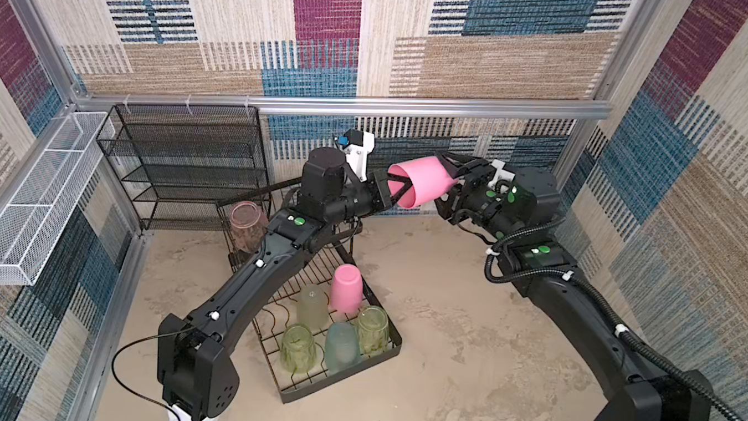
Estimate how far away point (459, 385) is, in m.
0.914
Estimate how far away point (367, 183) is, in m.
0.705
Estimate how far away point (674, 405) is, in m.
0.472
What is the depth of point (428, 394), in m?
0.904
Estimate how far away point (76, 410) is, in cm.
94.2
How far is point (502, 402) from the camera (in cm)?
89.3
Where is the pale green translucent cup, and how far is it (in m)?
(313, 299), 0.927 m
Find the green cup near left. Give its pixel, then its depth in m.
(298, 349), 0.886 m
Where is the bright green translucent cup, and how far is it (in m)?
(372, 326), 0.893 m
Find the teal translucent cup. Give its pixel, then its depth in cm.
(342, 343), 85.5 cm
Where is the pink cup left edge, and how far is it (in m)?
(347, 278), 0.945 m
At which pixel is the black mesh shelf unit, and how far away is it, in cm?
(169, 161), 111.4 cm
